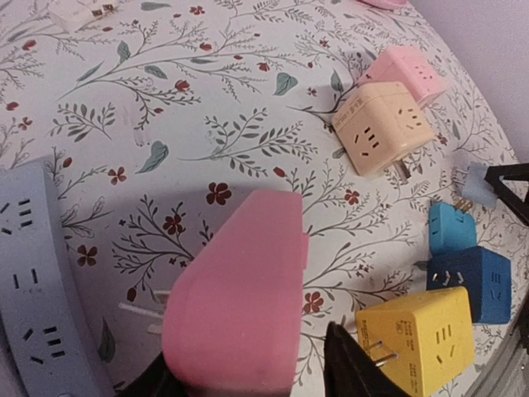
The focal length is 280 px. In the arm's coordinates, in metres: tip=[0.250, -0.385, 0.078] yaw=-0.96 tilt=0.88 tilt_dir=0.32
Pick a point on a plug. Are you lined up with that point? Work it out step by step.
Plug: pixel (381, 124)
Spot straight below the gripper: (225, 323)
Error right in the picture ≈ 0.093 m
Error up in the picture ≈ 0.127 m
Picture right, in the arm's axes = (cos(yaw), sin(yaw)) = (cos(-0.96), sin(-0.96)) = (0.574, -0.819)
Picture up, in the arm's axes = (-sin(yaw), cos(yaw)) = (0.819, 0.574)
Move = error right · picture right + error up · picture up = 0.093 · (0.574, -0.819) + 0.127 · (0.819, 0.574) = (0.157, -0.003) m
Goal = tip + move = (0.250, -0.385) + (0.157, -0.003) = (0.407, -0.388) m
Distance to move = √(0.157² + (-0.003)²) = 0.157 m
Lined up (within 0.02 m)? 0.157 ≥ 0.02, so no
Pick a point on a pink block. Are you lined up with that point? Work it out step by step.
Pink block: pixel (232, 318)
Spot straight below the gripper: (225, 323)
Error right in the picture ≈ -0.019 m, after correcting for the viewing angle (in raw pixels, the point is right of the landing spot)
Error up in the picture ≈ 0.009 m
Picture right, in the arm's axes = (cos(yaw), sin(yaw)) = (cos(-0.96), sin(-0.96)) = (0.574, -0.819)
Picture up, in the arm's axes = (-sin(yaw), cos(yaw)) = (0.819, 0.574)
Move = error right · picture right + error up · picture up = -0.019 · (0.574, -0.819) + 0.009 · (0.819, 0.574) = (-0.004, 0.021) m
Goal = tip + move = (0.250, -0.385) + (-0.004, 0.021) = (0.246, -0.364) m
Distance to move = √((-0.004)² + 0.021²) = 0.021 m
Lined up (within 0.02 m)? 0.021 ≥ 0.02, so no
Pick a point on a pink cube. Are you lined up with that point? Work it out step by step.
Pink cube: pixel (405, 65)
Spot straight below the gripper: (225, 323)
Error right in the picture ≈ 0.136 m
Error up in the picture ≈ 0.200 m
Picture right, in the arm's axes = (cos(yaw), sin(yaw)) = (cos(-0.96), sin(-0.96)) = (0.574, -0.819)
Picture up, in the arm's axes = (-sin(yaw), cos(yaw)) = (0.819, 0.574)
Move = error right · picture right + error up · picture up = 0.136 · (0.574, -0.819) + 0.200 · (0.819, 0.574) = (0.242, 0.003) m
Goal = tip + move = (0.250, -0.385) + (0.242, 0.003) = (0.492, -0.382) m
Distance to move = √(0.242² + 0.003²) = 0.242 m
Lined up (within 0.02 m)? 0.242 ≥ 0.02, so no
